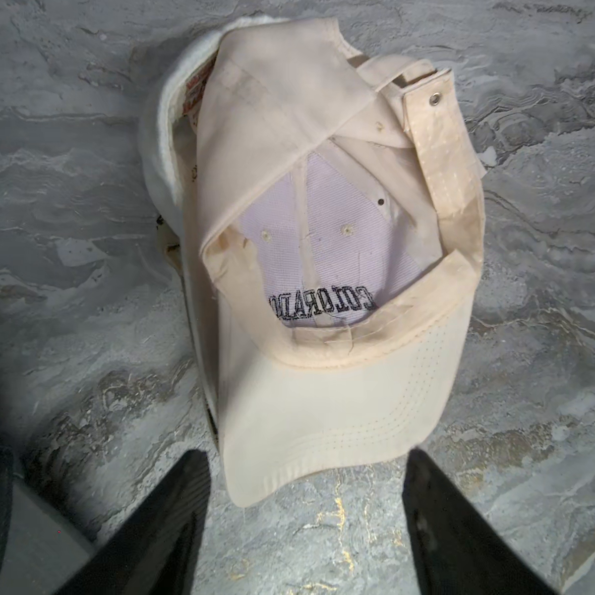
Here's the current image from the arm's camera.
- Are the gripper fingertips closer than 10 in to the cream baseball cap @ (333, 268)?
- Yes.
